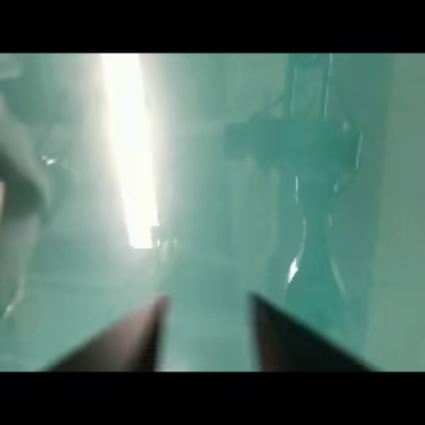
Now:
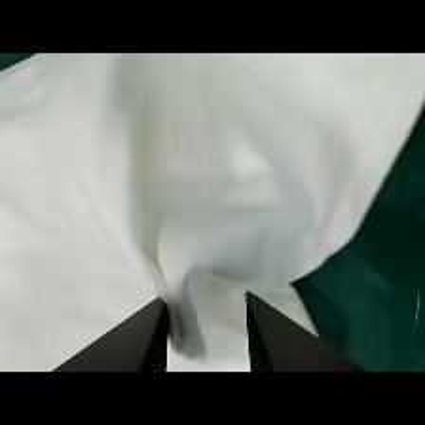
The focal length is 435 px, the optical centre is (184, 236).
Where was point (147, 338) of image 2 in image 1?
on the gripper
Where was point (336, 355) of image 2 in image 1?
on the gripper
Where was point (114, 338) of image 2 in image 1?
on the gripper
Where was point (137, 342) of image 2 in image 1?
on the gripper
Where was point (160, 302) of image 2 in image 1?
on the gripper
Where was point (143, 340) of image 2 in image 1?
on the gripper
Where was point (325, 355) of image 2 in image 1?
on the gripper
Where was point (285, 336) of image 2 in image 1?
on the gripper
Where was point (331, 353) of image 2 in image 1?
on the gripper
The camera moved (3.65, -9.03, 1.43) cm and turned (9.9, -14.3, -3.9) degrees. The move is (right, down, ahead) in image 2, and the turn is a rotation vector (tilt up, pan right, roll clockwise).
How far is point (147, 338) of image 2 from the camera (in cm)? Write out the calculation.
In image 1: it moves with the camera, so can't triangulate
Depth by eye ~ 15.2 cm
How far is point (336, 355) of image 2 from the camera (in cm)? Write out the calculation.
In image 1: it moves with the camera, so can't triangulate
Depth by eye ~ 13.3 cm
